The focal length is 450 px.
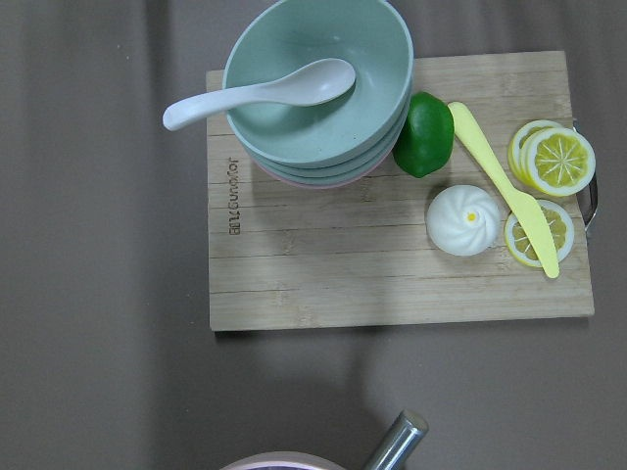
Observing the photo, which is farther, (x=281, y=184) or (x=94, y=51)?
(x=94, y=51)

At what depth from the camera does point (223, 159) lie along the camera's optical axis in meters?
0.41

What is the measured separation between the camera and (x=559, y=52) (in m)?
0.41

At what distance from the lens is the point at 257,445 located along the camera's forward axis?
39.1cm

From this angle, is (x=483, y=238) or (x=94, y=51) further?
(x=94, y=51)

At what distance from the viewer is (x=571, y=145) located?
15.07 inches

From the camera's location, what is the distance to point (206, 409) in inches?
15.58

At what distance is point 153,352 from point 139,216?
12.4 centimetres

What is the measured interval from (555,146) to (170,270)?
0.35m

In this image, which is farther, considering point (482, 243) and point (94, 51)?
point (94, 51)

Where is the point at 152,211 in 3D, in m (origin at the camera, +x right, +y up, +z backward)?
(-0.150, 0.020, -0.418)

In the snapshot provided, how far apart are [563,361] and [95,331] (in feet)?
1.35

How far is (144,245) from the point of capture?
1.361 ft

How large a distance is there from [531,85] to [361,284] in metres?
0.23

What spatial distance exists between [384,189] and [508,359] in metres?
0.18

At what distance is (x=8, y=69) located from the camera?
0.44 m

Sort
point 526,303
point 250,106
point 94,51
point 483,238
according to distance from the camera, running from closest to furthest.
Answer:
point 250,106
point 483,238
point 526,303
point 94,51

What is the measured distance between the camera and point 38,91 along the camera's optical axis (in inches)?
17.23

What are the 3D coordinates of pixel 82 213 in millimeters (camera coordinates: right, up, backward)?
(-216, 18, -421)

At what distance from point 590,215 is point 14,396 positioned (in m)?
0.54

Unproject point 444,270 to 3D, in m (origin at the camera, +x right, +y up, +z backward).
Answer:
(0.112, -0.032, -0.391)

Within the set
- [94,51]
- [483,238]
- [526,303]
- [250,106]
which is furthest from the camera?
[94,51]

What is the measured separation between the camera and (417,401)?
0.39 meters
